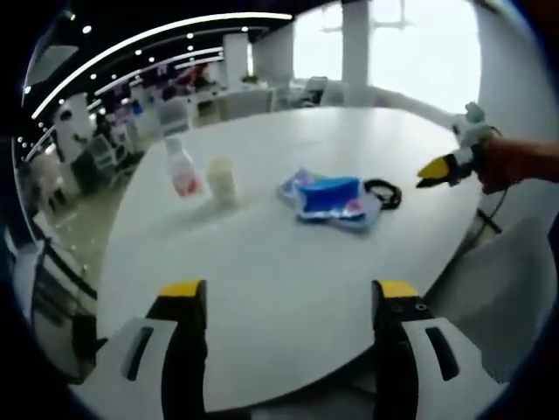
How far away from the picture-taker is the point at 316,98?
7.807 feet

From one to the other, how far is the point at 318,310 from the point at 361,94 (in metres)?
3.128

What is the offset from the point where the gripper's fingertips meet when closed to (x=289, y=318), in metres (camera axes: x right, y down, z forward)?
(0.006, 0.099, 0.089)

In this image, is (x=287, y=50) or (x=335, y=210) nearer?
(x=335, y=210)

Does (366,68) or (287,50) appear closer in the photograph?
(366,68)

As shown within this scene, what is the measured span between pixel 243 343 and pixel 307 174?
14.80 inches

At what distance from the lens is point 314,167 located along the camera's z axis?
50.9 centimetres

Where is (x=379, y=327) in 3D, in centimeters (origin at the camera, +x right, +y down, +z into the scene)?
(4.8, 6.4, 7.2)

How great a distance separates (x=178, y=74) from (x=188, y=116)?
0.995 metres

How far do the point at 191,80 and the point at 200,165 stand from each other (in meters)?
5.366

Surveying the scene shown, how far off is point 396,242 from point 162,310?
35.8cm

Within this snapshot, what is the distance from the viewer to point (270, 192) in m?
0.424

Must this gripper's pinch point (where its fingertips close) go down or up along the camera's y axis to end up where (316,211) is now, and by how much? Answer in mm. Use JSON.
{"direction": "up", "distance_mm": 39}

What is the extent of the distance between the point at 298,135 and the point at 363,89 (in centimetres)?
251.6

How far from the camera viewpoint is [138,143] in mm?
2880

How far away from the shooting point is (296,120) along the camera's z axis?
2.977 ft

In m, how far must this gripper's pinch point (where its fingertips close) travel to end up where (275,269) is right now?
0.157

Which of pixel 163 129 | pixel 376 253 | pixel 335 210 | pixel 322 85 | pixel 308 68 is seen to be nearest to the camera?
pixel 376 253

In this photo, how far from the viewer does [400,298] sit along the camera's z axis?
78 mm

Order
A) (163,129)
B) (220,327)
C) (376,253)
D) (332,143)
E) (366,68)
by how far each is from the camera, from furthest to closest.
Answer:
(366,68) → (163,129) → (332,143) → (376,253) → (220,327)

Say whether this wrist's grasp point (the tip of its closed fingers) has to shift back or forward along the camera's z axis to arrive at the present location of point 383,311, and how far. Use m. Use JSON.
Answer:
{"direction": "back", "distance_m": 0.048}

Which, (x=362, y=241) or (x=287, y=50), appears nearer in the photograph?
(x=362, y=241)

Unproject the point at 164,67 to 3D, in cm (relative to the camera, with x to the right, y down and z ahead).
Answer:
(-193.9, -218.2, 184.0)

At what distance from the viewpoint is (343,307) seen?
22.1 centimetres

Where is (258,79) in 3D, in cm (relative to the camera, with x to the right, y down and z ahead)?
(-55.0, -243.1, 296.1)

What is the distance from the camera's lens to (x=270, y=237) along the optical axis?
1.057ft

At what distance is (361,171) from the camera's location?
496mm
